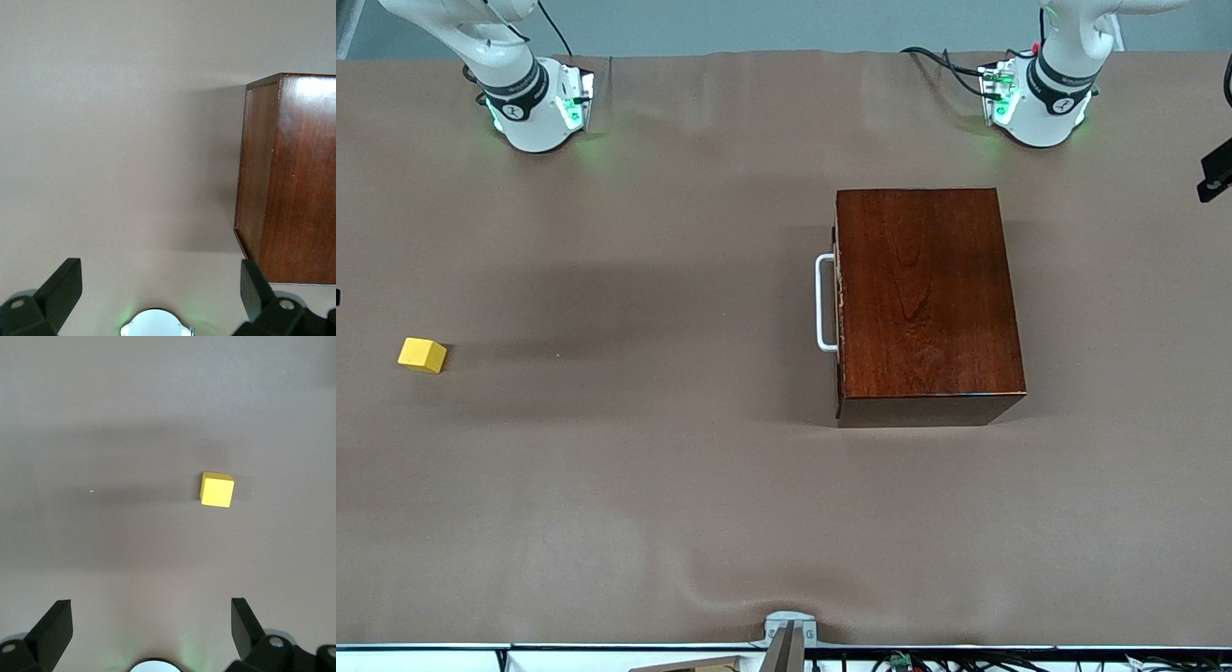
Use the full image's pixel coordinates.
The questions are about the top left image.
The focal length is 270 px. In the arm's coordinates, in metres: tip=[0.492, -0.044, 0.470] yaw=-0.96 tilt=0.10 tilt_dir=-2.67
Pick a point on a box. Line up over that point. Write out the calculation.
Box: at (322, 178)
Spot straight below the gripper: (176, 159)
Error right in the picture ~ 0.234 m
Error up in the picture ~ -0.004 m
Picture right, in the arm's axes = (cos(yaw), sin(yaw)) = (cos(-0.96), sin(-0.96)) = (0.574, -0.819)
Picture up, in the arm's axes = (-sin(yaw), cos(yaw)) = (0.819, 0.574)
Move = error right * picture right + error up * picture up = 0.234 * (0.574, -0.819) + (-0.004) * (0.819, 0.574) = (0.131, -0.194) m
Goal = tip + move = (0.492, -0.044) + (0.131, -0.194) = (0.623, -0.238) m
Length of the move = sqrt(0.131**2 + (-0.194)**2) = 0.234 m
Lined up before the move (within 0.02 m)? 0.234 >= 0.02, so no
